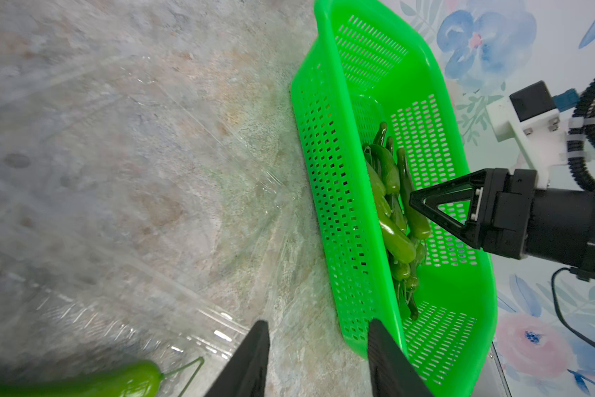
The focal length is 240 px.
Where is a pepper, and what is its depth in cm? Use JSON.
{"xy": [389, 175], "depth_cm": 27.5}
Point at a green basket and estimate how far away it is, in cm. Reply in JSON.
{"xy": [368, 77], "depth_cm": 35.0}
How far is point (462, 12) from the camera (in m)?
0.423
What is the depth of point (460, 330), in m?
0.294
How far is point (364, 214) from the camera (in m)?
0.177
